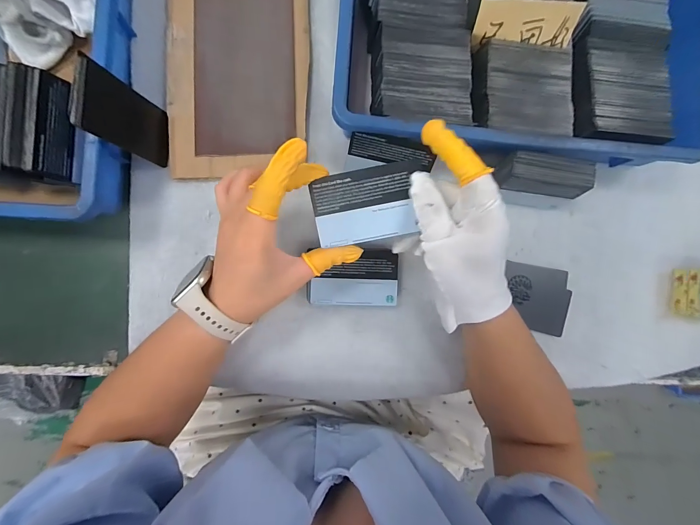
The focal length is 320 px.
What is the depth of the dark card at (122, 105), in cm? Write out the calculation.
Edges: (79, 53), (166, 166)
Actual span ≈ 12.1 cm
Span in the image = √((166 − 79)² + (166 − 53)²) = 143 px
Distance from the camera = focal length × actual span ÷ span in the image = 320 × 12.1 ÷ 143 = 27.1 cm
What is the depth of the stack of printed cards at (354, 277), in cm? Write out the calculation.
Edges: (307, 284), (398, 286)
Actual span ≈ 9.1 cm
Span in the image = √((398 − 307)² + (286 − 284)²) = 91 px
Distance from the camera = focal length × actual span ÷ span in the image = 320 × 9.1 ÷ 91 = 32.0 cm
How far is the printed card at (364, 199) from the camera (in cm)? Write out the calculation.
Edges: (309, 189), (420, 167)
Actual span ≈ 8.6 cm
Span in the image = √((420 − 309)² + (189 − 167)²) = 113 px
Distance from the camera = focal length × actual span ÷ span in the image = 320 × 8.6 ÷ 113 = 24.4 cm
